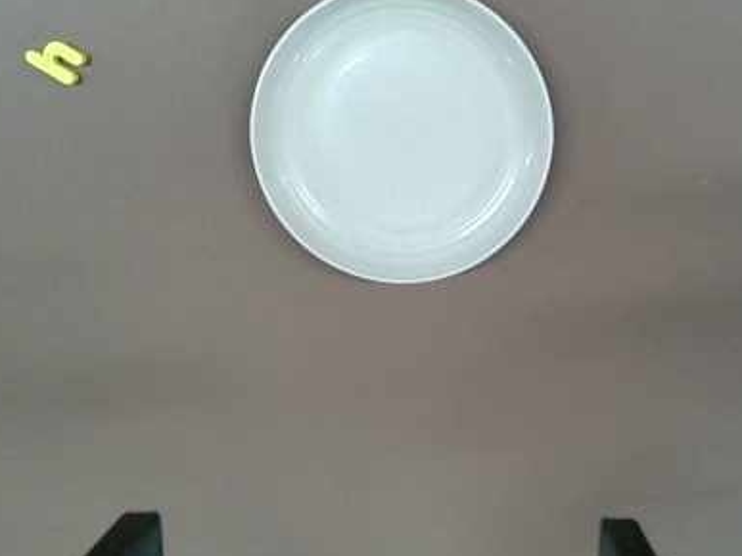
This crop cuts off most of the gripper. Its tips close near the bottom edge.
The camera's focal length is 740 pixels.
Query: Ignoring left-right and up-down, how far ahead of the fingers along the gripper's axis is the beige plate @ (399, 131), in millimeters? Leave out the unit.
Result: 357
